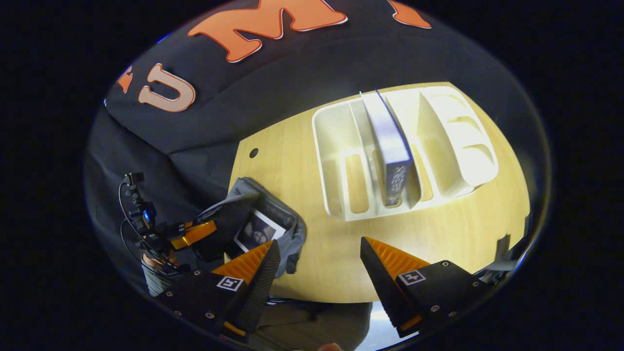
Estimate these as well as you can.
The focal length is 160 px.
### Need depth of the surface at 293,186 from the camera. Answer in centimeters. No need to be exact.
49 centimeters

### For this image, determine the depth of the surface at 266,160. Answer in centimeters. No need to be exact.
61 centimeters

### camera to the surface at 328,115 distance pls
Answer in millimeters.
313 millimeters

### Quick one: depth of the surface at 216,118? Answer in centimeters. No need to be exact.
54 centimeters

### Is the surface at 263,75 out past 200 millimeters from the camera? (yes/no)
yes

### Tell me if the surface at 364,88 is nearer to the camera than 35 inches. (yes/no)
yes

